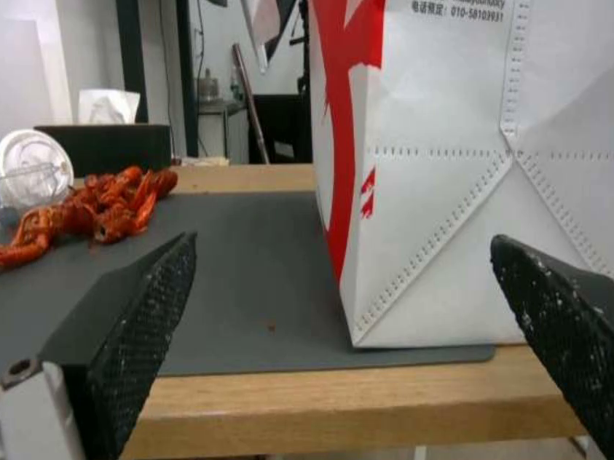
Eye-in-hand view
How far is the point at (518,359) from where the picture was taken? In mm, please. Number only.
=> 220
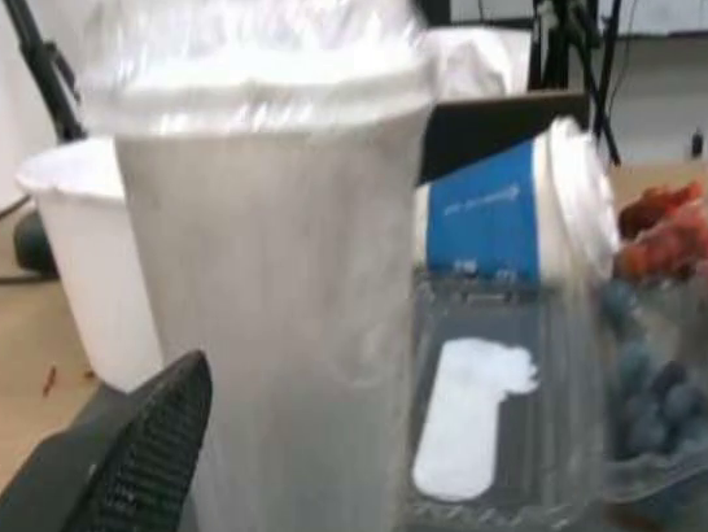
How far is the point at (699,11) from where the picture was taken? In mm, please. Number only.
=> 2397
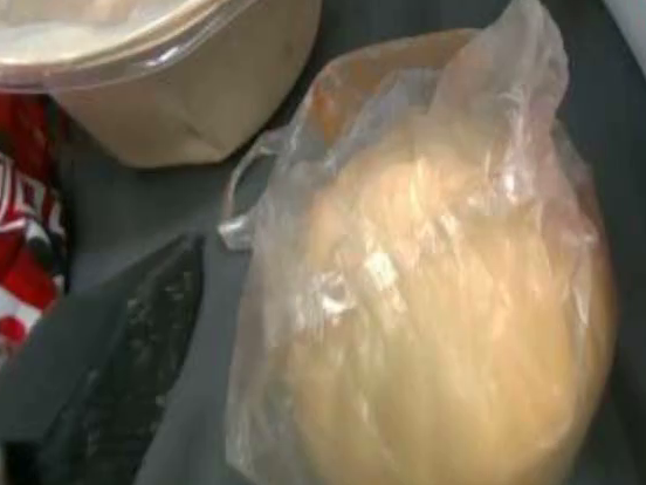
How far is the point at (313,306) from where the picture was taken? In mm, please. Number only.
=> 111
